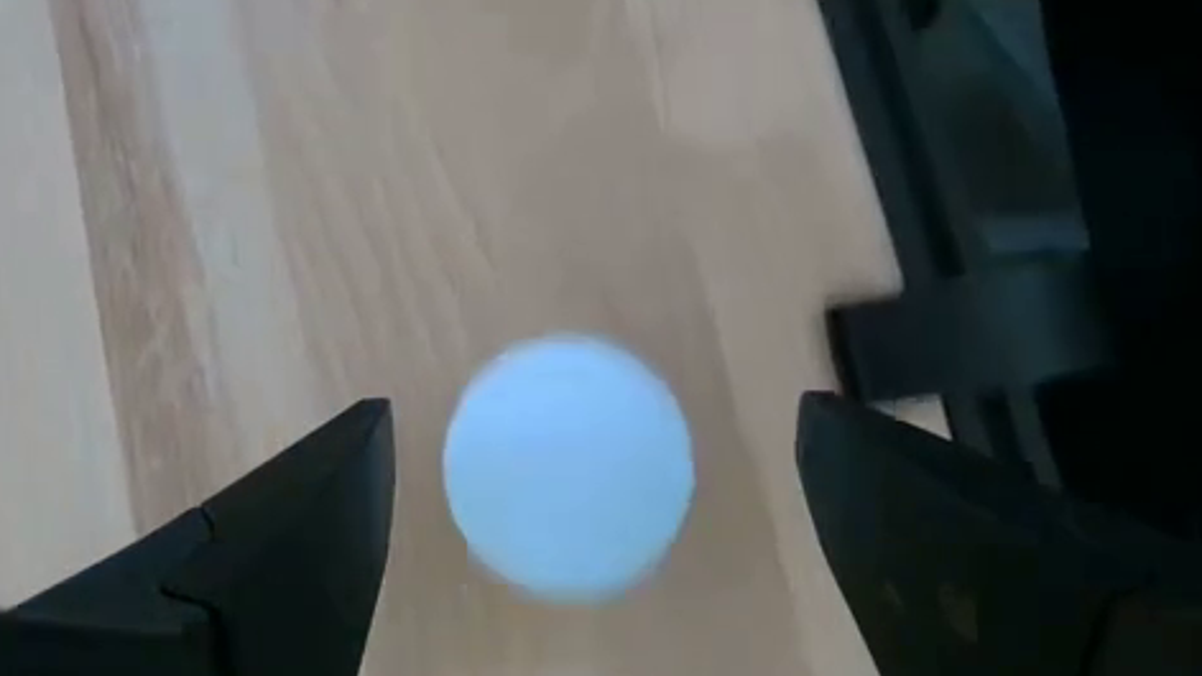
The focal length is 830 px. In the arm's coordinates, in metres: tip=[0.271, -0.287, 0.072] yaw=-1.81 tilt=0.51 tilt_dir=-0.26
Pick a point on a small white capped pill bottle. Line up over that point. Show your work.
Small white capped pill bottle: pixel (565, 462)
Spot straight below the gripper: (588, 419)
Offset right in the picture ≈ -0.004 m
Offset up in the picture ≈ -0.006 m
Picture right, in the arm's axes = (cos(yaw), sin(yaw)) = (cos(-1.81), sin(-1.81)) = (-0.237, -0.972)
Picture up, in the arm's axes = (-sin(yaw), cos(yaw)) = (0.972, -0.237)
Move = offset right · picture right + offset up · picture up = -0.004 · (-0.237, -0.972) + (-0.006) · (0.972, -0.237) = (-0.005, 0.005) m
New position = tip + move = (0.271, -0.287) + (-0.005, 0.005) = (0.266, -0.282) m
Length of the move = √((-0.005)² + 0.005²) = 0.007 m
Already lined up (within 0.02 m)? 0.007 < 0.02, so yes
